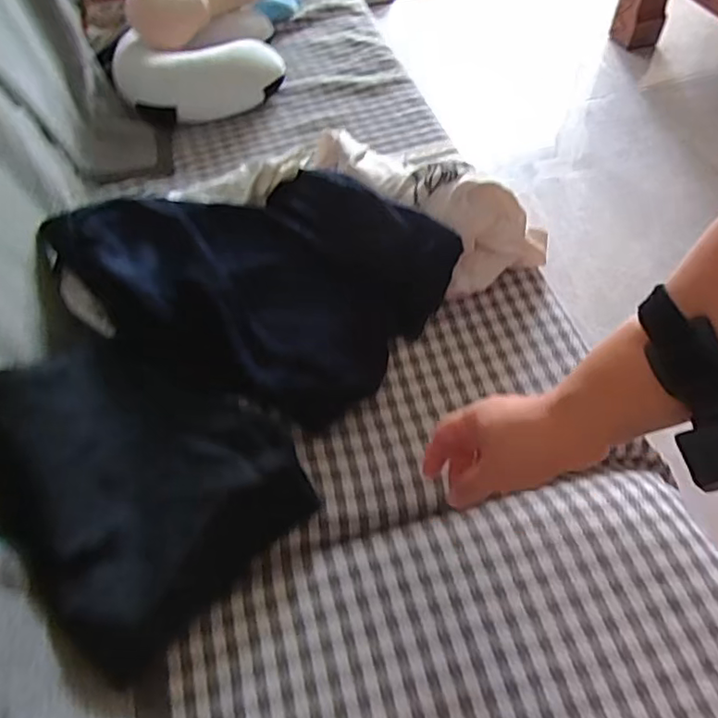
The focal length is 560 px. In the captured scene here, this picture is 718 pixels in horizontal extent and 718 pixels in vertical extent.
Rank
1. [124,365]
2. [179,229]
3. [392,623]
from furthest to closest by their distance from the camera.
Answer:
[179,229]
[124,365]
[392,623]

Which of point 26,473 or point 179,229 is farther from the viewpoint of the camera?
point 179,229

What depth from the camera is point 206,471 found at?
477 mm

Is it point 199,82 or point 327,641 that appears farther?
point 199,82

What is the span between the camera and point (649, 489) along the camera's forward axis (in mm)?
524

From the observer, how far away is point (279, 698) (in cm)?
42.6

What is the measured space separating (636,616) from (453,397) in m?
0.241

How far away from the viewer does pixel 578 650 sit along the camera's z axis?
435mm

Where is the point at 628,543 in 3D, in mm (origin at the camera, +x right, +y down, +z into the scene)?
(230, 157, 478)

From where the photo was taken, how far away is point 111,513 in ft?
1.479

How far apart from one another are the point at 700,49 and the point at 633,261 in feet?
3.747

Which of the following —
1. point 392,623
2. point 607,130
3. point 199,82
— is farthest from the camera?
point 607,130

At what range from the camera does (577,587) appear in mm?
461

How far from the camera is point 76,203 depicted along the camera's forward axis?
727 mm

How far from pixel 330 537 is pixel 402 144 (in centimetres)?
58.8

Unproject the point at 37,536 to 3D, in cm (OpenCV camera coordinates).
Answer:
(-23.1, 12.7, 40.2)

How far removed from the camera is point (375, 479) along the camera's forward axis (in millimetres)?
522

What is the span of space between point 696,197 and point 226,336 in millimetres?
1327

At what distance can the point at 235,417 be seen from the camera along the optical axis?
52.6 cm

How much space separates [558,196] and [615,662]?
1185mm

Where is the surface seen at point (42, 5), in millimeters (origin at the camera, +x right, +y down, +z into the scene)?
(-465, -519, 823)

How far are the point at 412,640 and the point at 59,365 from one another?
0.372 m

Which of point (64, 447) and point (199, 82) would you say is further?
point (199, 82)
